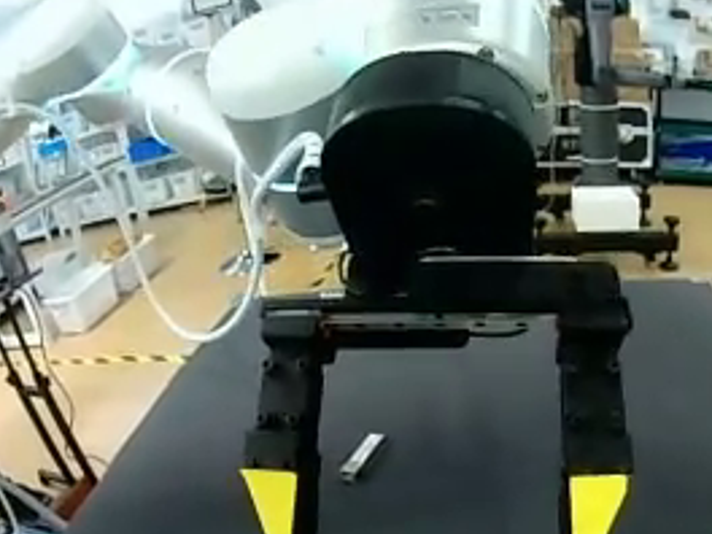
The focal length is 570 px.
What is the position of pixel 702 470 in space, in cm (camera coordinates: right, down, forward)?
(26.7, 15.5, 36.4)

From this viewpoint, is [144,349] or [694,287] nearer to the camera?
[694,287]

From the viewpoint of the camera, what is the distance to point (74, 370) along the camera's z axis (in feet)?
8.236

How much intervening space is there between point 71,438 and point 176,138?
4.532 ft

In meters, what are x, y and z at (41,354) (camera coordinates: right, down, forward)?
(-1.761, 0.376, 2.788)

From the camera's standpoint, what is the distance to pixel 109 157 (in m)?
4.152

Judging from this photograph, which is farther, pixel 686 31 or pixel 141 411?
pixel 686 31

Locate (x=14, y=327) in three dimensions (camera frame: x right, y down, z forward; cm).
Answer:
(-102.2, 11.8, 146.5)

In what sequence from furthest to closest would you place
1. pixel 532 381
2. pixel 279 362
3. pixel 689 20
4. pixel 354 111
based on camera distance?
1. pixel 689 20
2. pixel 532 381
3. pixel 279 362
4. pixel 354 111

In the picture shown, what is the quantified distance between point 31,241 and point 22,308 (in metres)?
2.304

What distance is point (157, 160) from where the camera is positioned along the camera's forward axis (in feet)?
14.880

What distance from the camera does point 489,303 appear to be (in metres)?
0.197

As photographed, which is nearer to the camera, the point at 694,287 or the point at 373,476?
the point at 373,476

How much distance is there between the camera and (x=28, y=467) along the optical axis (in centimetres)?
189.7

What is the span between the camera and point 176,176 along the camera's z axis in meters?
4.556

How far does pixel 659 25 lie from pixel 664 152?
1020mm

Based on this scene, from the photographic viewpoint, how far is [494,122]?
0.166 meters

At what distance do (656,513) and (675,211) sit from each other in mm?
3075

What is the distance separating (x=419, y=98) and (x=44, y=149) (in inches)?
135.69

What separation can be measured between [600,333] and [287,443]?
4.57 inches

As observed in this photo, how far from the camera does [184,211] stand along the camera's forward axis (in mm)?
4627

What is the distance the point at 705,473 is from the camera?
1.185 ft

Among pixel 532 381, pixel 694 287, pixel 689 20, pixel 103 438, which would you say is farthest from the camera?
pixel 689 20
